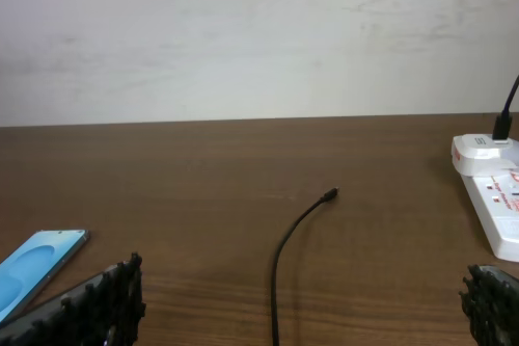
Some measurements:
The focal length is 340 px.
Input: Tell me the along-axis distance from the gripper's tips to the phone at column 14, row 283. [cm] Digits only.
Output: 17.5
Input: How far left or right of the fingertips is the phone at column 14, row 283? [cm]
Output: 28.9 to the left
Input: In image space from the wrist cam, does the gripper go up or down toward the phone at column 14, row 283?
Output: down
